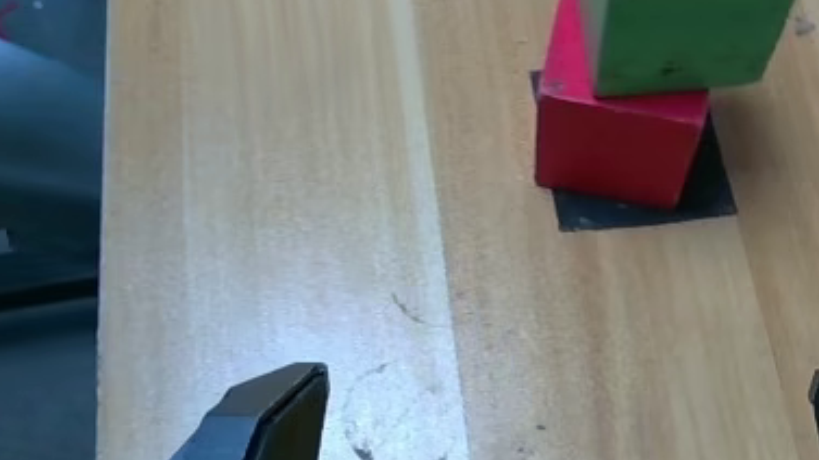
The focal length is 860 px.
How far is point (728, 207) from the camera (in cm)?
23.8
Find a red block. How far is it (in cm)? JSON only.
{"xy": [628, 148], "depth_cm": 21.8}
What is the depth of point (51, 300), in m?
1.018
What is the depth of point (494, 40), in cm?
26.0
